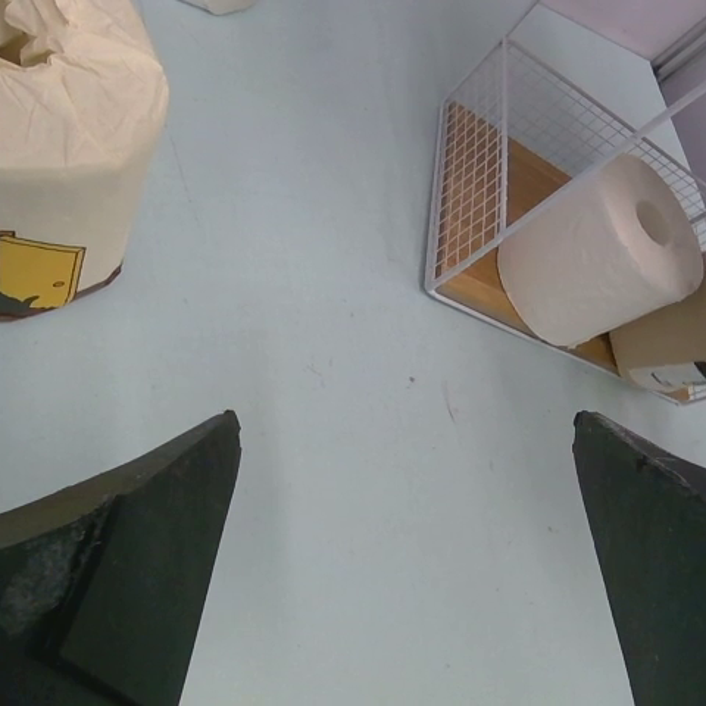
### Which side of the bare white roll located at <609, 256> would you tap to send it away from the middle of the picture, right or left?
left

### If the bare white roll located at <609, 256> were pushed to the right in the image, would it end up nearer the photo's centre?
no

